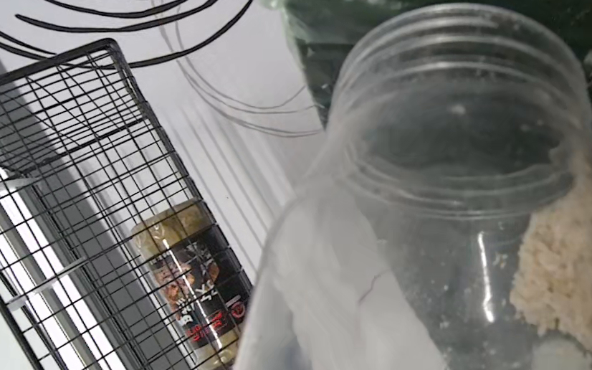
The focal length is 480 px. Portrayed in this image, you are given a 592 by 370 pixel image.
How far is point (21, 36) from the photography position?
427 mm

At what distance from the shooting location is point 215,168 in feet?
1.428

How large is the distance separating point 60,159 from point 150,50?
0.102 metres

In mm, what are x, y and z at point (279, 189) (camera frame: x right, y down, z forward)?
(-9, 3, 444)

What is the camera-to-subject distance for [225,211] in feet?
1.422

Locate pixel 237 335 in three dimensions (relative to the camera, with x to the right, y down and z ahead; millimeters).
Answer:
(-24, 69, 264)

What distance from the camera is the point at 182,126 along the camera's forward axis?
43.4cm

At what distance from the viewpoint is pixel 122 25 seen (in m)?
0.434

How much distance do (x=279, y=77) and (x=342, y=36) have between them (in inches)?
13.26

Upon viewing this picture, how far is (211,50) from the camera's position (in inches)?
17.36

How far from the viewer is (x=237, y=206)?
0.436m

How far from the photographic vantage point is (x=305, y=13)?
11.1cm

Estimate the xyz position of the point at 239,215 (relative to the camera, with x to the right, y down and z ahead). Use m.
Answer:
(-0.040, 0.023, 0.435)

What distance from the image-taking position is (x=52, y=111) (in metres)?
0.406
